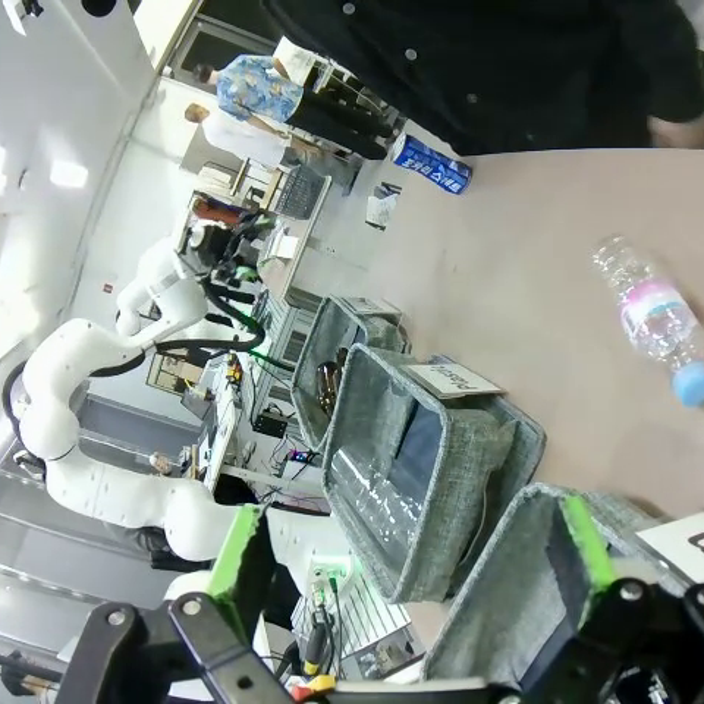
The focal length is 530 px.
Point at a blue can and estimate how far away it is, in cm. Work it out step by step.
Location: (451, 175)
Endpoints: (395, 145), (468, 184)
Size in pixels = √((468 - 395)² + (184 - 145)²) = 83 px
True size ≈ 13.0 cm
Depth = focal length × true size / size in pixels = 530 × 13.0 / 83 = 83.0 cm
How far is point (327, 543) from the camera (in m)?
1.044
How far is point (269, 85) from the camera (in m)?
3.854
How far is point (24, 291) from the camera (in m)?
3.687
